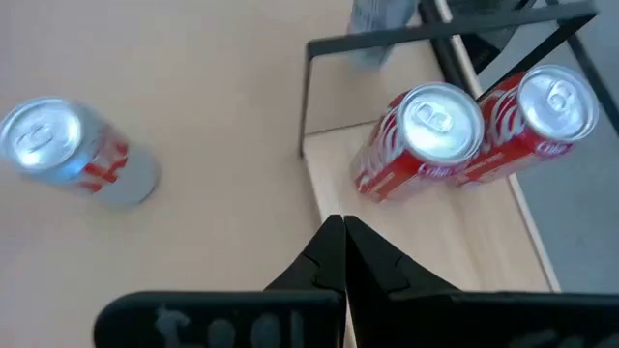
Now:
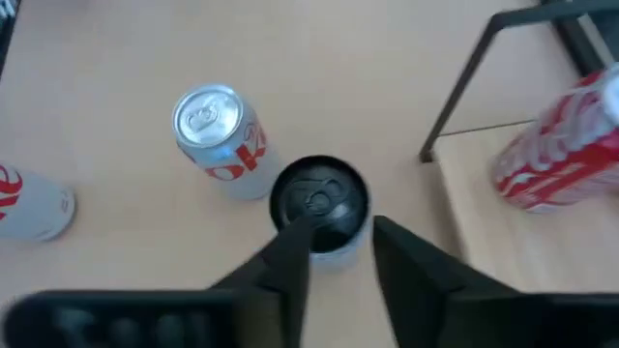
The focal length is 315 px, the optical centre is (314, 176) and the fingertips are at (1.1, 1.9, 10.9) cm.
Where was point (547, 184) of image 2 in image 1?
[381, 185]
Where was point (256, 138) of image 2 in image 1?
[109, 152]
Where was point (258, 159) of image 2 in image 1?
[119, 170]
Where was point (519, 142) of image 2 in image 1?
[363, 147]
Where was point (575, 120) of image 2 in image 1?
[384, 138]
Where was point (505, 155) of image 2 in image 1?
[357, 156]
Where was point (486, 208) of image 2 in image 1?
[349, 202]
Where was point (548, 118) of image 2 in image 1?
[373, 132]
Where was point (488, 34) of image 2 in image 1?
[308, 60]
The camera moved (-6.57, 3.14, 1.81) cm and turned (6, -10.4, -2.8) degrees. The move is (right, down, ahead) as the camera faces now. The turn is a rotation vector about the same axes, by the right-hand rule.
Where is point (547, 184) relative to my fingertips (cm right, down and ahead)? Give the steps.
In image 1: (381, 185)
Lens distortion: small
With the camera's turn undone = (381, 185) rotated by (-6, 10.4, 2.8) degrees = (443, 225)
Shift in x = 443 - 547 = -104 px
Pixels from centre = 443 - 314 = 129 px
Depth = (focal length * move right - pixels from centre * move ahead) / shift = (315 * (-6.57) - 129 * 1.81) / (-104) = (-2069.55 - 233.49) / (-104) = -2303.04 / (-104) = 22.1 cm
Right of the camera ≈ 16.6 cm
Down from the camera ≈ 0.5 cm
Offset = (right, down, depth) - fingertips = (16.6, 0.5, 22.1) - (1.1, 1.9, 10.9) = (15.5, -1.4, 11.2) cm
Is that point where the fingertips would close? no
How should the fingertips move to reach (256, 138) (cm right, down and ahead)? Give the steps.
In image 1: (109, 152)
Lens distortion: small
With the camera's turn undone = (109, 152) rotated by (-6, 10.4, 2.8) degrees = (184, 178)
Shift in x = 184 - 256 = -72 px
Pixels from centre = 184 - 314 = -130 px
Depth = (focal length * move right - pixels from centre * move ahead) / shift = (315 * (-6.57) - (-130) * 1.81) / (-72) = (-2069.55 - (-235.3)) / (-72) = -1834.25 / (-72) = 25.5 cm
Right of the camera = (x - centre x) * depth / focal length = (256 - 314) * 25.5 / 315 = -4.7 cm
Down from the camera = (y - centre y) * depth / focal length = (138 - 176) * 25.5 / 315 = -3.1 cm
Offset = (right, down, depth) - fingertips = (-4.7, -3.1, 25.5) - (1.1, 1.9, 10.9) = (-5.8, -5.0, 14.6) cm
Is that point where the fingertips would close? no
